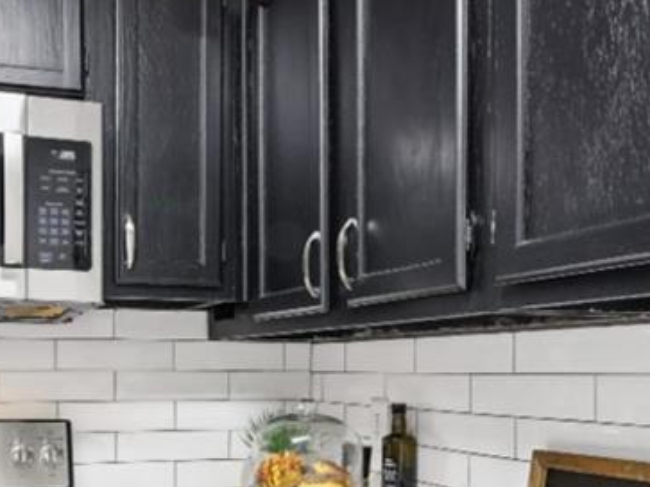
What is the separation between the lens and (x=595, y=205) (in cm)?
101

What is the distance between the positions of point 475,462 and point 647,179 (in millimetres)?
889

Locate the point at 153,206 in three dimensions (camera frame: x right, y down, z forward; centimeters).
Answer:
(-39, -8, 181)

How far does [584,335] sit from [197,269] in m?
0.82

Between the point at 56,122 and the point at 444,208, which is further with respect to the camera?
the point at 56,122

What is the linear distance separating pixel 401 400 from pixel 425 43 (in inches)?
35.3

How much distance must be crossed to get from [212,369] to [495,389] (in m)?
0.83

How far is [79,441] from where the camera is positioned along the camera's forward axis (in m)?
1.98

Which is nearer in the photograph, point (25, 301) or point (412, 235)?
point (412, 235)

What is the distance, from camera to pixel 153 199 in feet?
5.95

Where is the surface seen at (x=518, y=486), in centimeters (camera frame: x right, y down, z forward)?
(35, 46, 156)

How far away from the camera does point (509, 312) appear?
1169 mm

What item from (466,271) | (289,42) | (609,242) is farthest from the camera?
(289,42)

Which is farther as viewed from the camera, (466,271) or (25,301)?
(25,301)

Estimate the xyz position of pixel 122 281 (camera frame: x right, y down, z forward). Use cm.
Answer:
(-45, 9, 174)

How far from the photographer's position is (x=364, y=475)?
1890 mm

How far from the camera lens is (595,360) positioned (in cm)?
145

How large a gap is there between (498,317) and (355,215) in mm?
307

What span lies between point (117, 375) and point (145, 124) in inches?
26.0

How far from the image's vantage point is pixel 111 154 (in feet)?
5.80

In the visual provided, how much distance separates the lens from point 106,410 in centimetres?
202

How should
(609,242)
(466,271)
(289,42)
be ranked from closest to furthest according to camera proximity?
(609,242), (466,271), (289,42)

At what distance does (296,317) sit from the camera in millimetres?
1662
